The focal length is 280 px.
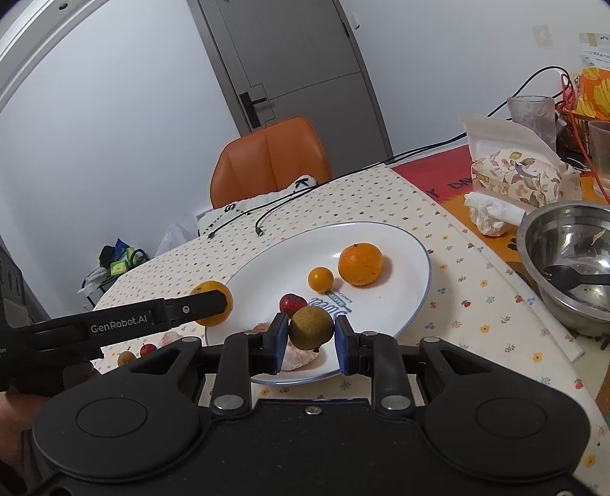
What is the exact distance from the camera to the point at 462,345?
17.8cm

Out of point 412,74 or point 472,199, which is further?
point 412,74

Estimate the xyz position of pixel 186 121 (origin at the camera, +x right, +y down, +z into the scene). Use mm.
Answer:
(-801, -822, 1528)

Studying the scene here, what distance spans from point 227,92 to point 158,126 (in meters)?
0.51

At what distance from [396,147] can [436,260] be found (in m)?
1.60

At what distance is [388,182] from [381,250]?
0.842 ft

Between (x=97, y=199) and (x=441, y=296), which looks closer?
(x=441, y=296)

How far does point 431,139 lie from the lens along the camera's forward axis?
47.14 inches

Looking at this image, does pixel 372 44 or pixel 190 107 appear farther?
pixel 190 107

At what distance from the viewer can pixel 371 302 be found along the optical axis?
24.6 cm

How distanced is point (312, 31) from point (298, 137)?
1.09m

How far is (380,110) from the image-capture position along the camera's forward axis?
1.64m

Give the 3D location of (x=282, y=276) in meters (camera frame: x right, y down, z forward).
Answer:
(-0.035, 0.027, 0.316)

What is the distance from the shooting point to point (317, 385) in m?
0.20

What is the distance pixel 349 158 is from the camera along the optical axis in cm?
178.4

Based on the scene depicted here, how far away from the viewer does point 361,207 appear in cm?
44.0

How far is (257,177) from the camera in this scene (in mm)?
1006
